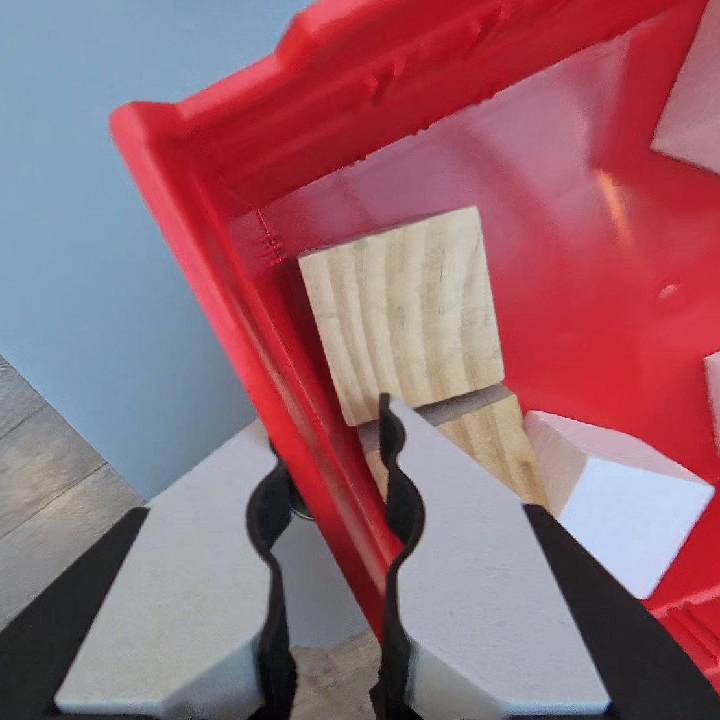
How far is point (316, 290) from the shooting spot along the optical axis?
150 millimetres

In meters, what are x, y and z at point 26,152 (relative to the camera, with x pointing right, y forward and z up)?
(-0.109, 0.181, 0.065)

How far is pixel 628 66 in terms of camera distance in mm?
194

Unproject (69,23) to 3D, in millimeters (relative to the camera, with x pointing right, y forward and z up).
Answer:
(-89, 177, 99)

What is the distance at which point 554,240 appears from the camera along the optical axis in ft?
0.67

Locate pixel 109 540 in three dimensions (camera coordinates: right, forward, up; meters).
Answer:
(-0.042, 0.082, -0.031)

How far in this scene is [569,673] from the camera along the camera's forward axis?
0.06 m

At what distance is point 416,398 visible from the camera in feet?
0.52

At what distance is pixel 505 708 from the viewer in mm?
57

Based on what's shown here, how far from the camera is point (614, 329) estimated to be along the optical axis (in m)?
0.21

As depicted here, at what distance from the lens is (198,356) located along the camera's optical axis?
201mm

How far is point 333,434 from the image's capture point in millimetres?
144
